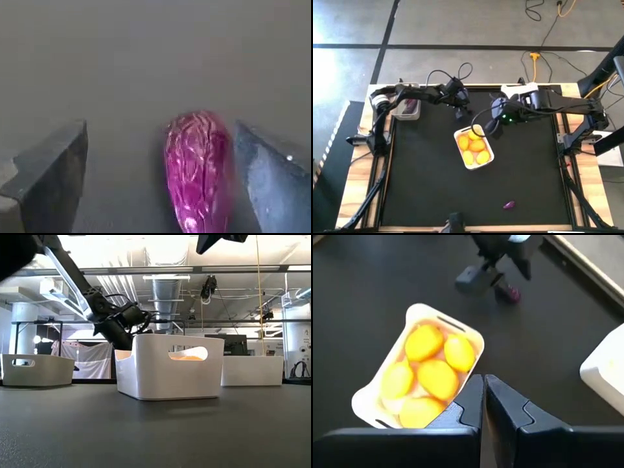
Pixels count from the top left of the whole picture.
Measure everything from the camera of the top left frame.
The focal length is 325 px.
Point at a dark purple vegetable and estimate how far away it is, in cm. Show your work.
Position in the image: (195, 178)
Endpoints: (166, 182), (233, 182)
Apparent span = 233 - 166 = 67 px
Real span ~ 2.3 cm
Distance = focal length * real span / apparent span = 325 * 2.3 / 67 = 11.2 cm
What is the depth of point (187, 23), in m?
0.148
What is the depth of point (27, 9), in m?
0.151
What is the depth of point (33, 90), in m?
0.135
